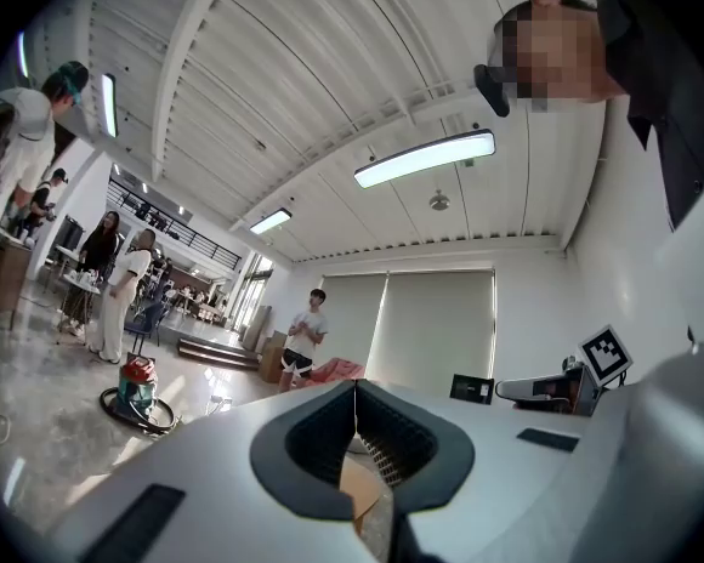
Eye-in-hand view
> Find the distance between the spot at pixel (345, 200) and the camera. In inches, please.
95.5 inches
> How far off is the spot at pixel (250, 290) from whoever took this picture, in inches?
189.6 inches
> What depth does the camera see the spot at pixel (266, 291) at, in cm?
511.4 centimeters
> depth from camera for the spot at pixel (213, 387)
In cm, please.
187.4 centimeters
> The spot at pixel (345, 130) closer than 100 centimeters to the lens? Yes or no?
No
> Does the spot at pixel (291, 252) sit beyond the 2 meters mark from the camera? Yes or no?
Yes
